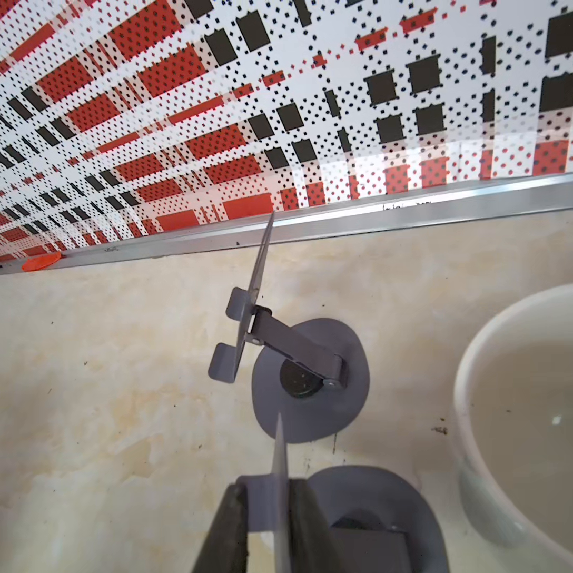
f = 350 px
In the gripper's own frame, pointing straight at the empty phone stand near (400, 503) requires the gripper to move down.
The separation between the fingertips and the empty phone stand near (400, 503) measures 11.5 cm.
